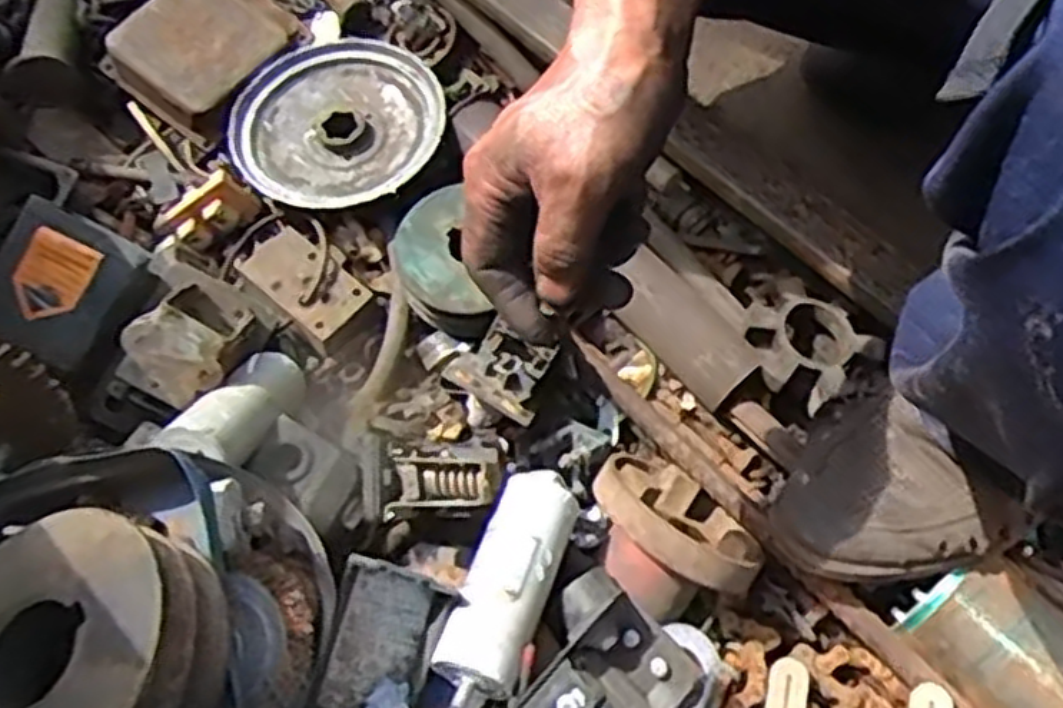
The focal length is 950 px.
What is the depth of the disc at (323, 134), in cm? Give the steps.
Opposite edges: (227, 123), (447, 123)
Actual size ≈ 16.4 cm
Apparent size = 447 - 227 = 220 px
Distance from the camera = focal length * actual size / apparent size = 950 * 16.4 / 220 = 70.8 cm
